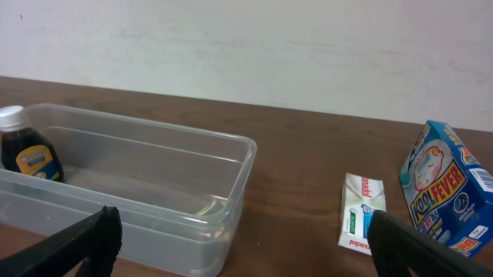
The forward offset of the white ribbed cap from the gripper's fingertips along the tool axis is 18.9 centimeters.
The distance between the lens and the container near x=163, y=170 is 35.0 centimeters.
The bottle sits 32.7 centimeters from the gripper's fingertips.
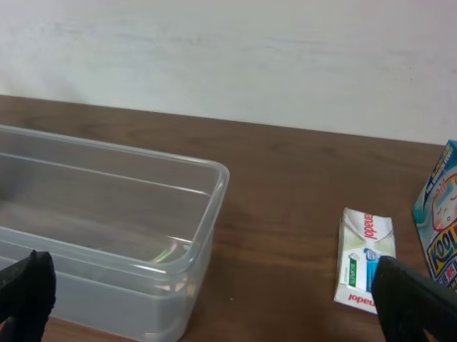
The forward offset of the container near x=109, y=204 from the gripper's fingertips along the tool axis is 22.7 centimeters.
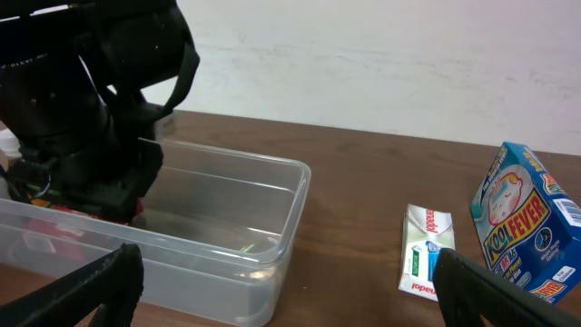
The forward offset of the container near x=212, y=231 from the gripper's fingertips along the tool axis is 20.6 centimeters.
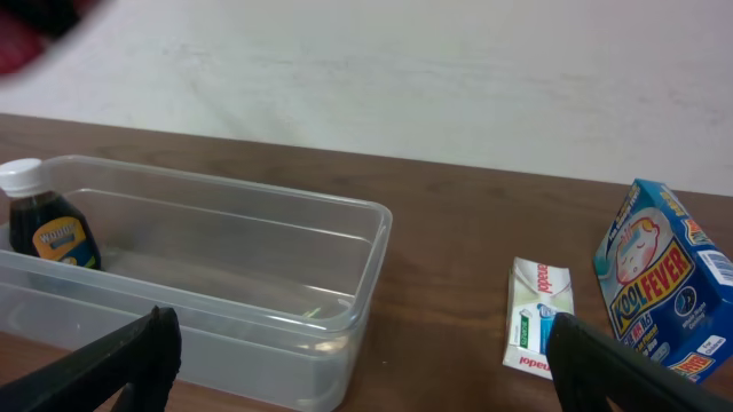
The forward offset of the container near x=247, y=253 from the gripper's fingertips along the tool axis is 22.6 centimeters.
